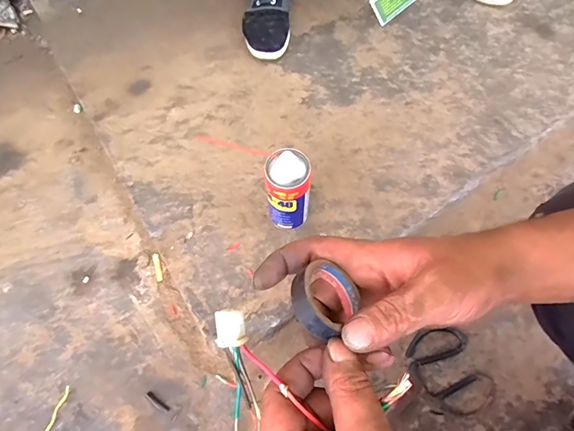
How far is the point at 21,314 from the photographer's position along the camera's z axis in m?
0.66

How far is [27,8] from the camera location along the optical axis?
99.9 cm

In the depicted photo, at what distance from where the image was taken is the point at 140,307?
651 mm

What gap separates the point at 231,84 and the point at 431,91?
40.5cm

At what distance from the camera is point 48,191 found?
0.76 m

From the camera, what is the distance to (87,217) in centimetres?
72.9

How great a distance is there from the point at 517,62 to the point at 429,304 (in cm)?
82.5

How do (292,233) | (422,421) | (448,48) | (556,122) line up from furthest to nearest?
1. (448,48)
2. (556,122)
3. (292,233)
4. (422,421)

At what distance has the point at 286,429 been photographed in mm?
208

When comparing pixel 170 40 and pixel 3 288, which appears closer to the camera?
pixel 3 288

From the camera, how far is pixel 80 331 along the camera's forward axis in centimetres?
64.1

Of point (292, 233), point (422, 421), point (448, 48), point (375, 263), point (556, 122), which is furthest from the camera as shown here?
point (448, 48)

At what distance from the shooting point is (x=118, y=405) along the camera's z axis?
59.5 cm

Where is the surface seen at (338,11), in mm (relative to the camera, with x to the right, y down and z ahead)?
(122, -486, 950)

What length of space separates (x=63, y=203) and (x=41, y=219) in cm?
4.6

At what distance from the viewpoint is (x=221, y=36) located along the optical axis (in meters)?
0.87

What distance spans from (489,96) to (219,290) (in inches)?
25.52

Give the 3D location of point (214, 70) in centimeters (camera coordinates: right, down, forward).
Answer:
(-15.0, -30.0, 82.6)

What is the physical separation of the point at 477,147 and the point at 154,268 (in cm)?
62.2

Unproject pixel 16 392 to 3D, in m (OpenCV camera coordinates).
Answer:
(-0.409, 0.267, 0.604)

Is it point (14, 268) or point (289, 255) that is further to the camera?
point (14, 268)

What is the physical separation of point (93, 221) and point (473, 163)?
69.7cm
